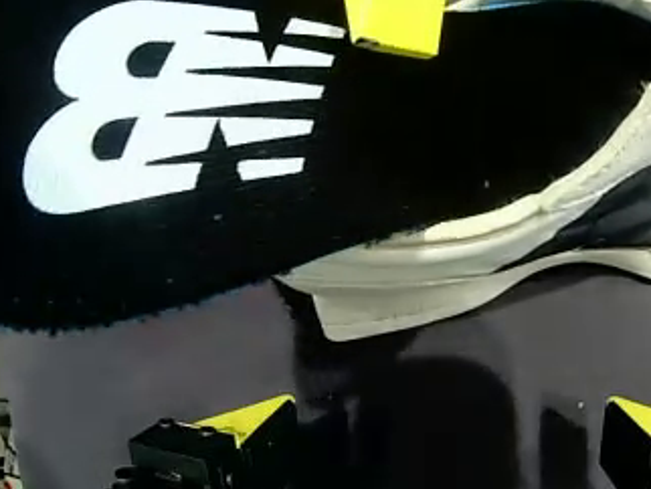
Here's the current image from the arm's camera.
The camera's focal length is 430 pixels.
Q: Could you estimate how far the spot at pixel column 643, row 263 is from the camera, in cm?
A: 14.6
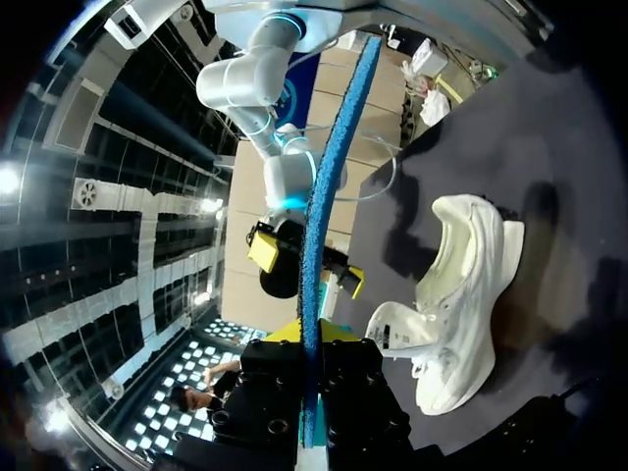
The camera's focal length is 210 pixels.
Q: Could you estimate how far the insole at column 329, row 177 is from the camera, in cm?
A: 7.0
